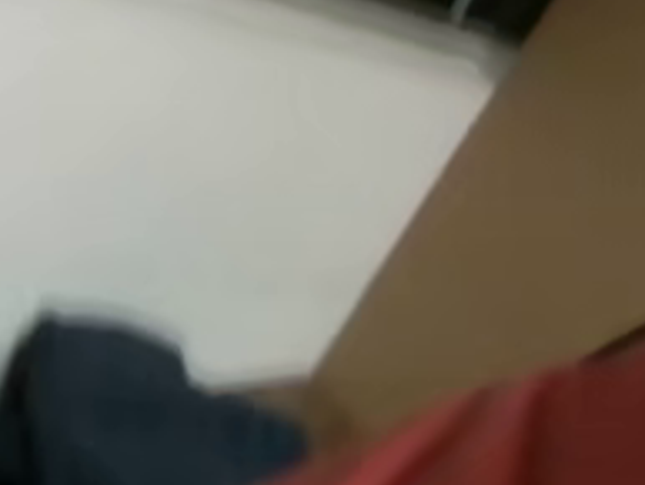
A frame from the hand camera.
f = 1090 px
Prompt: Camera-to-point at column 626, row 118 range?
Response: 98.8 cm

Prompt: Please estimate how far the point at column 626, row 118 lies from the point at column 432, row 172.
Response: 18.6 cm

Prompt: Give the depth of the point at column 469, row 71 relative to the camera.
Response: 101.5 cm

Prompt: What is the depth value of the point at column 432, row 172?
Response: 108.9 cm

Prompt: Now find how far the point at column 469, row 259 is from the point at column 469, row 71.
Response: 17.6 cm

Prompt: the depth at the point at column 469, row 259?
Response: 106.9 cm

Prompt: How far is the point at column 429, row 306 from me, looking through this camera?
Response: 109.1 cm

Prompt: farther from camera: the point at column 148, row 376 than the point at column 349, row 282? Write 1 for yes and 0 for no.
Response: 0

